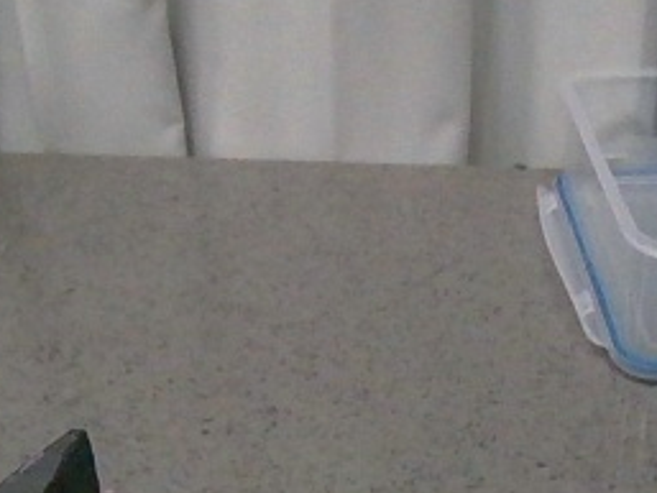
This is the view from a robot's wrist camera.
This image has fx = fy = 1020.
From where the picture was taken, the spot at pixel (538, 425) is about 0.457 meters away.
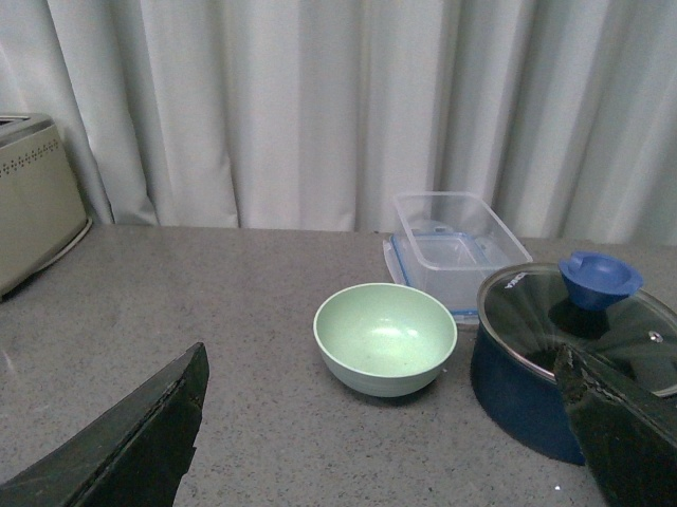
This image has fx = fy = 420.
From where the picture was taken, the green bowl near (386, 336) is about 0.452 meters away.
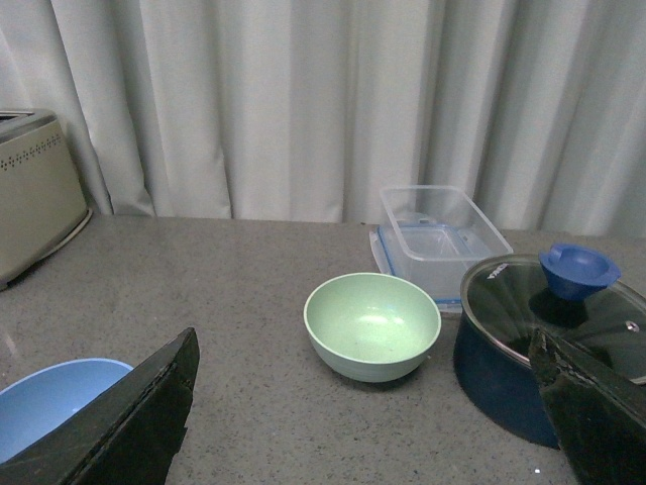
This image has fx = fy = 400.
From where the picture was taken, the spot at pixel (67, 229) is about 0.636 meters away.
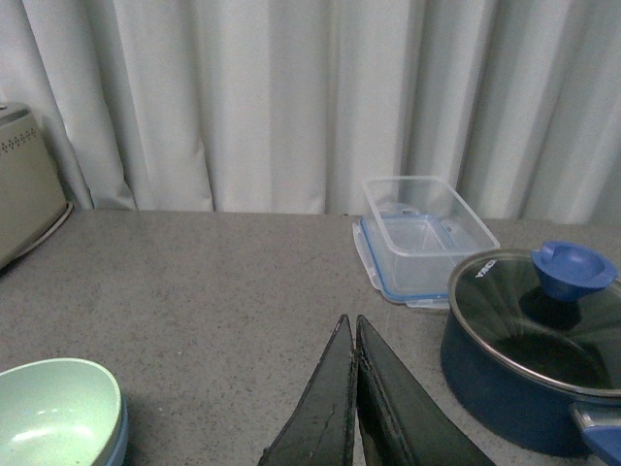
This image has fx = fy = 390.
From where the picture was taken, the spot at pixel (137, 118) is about 0.561 meters away.
